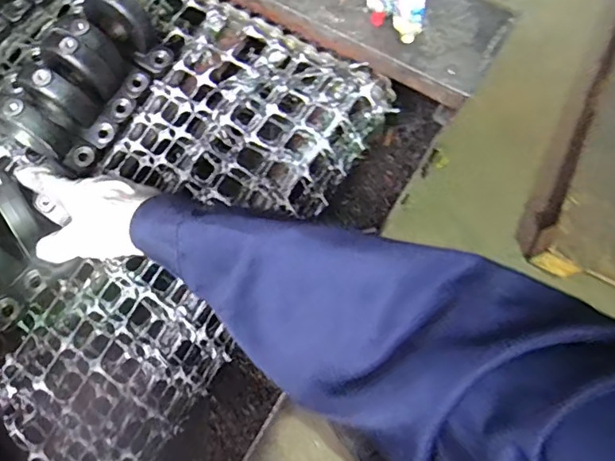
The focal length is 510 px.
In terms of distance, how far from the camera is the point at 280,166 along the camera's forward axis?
599 mm

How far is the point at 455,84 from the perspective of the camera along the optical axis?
0.587m

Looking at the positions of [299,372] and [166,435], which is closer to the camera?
[299,372]

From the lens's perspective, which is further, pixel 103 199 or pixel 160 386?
pixel 160 386

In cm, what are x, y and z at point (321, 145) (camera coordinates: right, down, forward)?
(1.2, -10.4, 62.0)

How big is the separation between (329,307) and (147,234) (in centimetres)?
14.8

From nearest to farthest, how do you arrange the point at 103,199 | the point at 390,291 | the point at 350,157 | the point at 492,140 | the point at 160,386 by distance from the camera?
the point at 390,291, the point at 103,199, the point at 160,386, the point at 350,157, the point at 492,140

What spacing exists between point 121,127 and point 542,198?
4.178 feet

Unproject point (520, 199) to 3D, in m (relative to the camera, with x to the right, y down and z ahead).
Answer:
(0.569, -0.098, 1.563)

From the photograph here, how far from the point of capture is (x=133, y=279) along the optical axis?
1.736ft

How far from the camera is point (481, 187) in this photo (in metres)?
1.594

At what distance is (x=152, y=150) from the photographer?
58.5 centimetres

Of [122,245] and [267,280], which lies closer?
[267,280]

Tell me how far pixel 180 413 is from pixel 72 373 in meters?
0.122

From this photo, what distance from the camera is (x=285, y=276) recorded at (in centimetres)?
35.2

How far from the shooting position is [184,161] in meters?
0.581

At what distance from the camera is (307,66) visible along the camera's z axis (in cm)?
64.3

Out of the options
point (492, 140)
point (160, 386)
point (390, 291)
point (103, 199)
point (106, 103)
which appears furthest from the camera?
point (492, 140)

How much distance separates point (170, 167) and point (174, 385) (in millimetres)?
239

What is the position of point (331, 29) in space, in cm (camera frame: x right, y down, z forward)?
(2.6, -24.0, 60.2)

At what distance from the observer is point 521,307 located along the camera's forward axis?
29.9cm

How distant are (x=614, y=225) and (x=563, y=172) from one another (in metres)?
0.171

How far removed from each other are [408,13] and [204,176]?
0.307 meters
